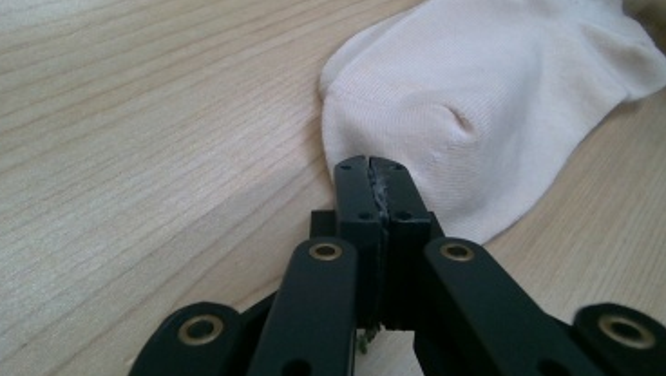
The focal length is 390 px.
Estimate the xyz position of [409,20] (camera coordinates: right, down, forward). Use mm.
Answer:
(25, -55, 128)

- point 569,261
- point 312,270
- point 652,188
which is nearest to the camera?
point 312,270

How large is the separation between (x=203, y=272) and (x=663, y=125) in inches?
8.89

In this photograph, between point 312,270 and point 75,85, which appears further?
point 75,85

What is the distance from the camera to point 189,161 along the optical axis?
101 mm

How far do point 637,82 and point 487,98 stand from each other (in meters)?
0.113

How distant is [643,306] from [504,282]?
118 millimetres

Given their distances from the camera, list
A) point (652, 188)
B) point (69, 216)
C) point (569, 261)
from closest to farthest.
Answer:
1. point (69, 216)
2. point (569, 261)
3. point (652, 188)

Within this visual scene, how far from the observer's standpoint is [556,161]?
0.146 m

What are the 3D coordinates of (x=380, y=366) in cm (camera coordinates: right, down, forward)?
(1.2, 4.5, 9.9)

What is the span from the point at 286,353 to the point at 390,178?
4.9cm

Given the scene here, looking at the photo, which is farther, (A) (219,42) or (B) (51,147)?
(A) (219,42)

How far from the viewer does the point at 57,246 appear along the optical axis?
8.3 cm

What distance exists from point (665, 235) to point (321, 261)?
0.167 metres

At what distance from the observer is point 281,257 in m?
0.101

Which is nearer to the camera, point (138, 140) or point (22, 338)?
point (22, 338)

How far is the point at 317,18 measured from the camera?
0.137 meters

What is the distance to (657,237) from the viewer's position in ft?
0.523

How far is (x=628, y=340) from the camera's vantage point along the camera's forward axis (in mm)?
54

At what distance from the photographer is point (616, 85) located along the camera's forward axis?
0.167 metres

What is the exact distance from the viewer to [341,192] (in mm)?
84

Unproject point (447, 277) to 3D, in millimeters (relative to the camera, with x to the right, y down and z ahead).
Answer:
(19, 14, 64)

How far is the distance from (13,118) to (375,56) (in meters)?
0.093
